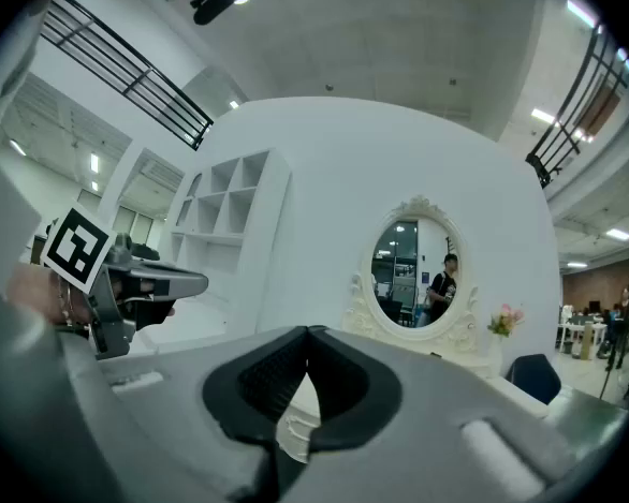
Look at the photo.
<question>camera to the point at (179, 158) distance pls
Answer in millimeters.</question>
<answer>1850 mm</answer>
<question>From the viewpoint of this shot, is the point at (250, 310) under 600 mm away? Reply YES or NO.</question>
<answer>NO</answer>
<question>Do you think the point at (331, 222) or the point at (198, 115) is closer to the camera?</question>
<answer>the point at (331, 222)</answer>
